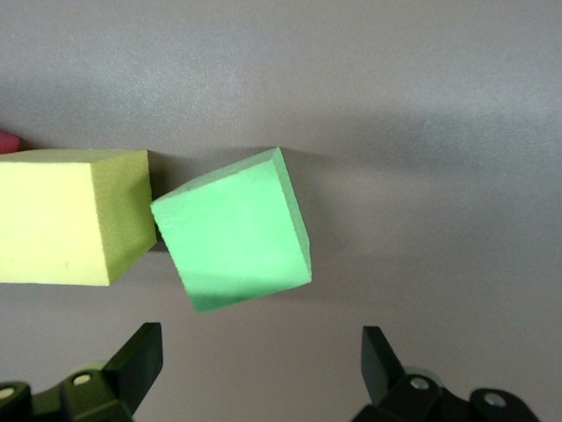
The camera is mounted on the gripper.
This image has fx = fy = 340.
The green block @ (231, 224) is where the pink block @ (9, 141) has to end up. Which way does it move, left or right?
right
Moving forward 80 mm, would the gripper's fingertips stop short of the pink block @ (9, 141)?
no
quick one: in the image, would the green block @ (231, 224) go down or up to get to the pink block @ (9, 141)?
up
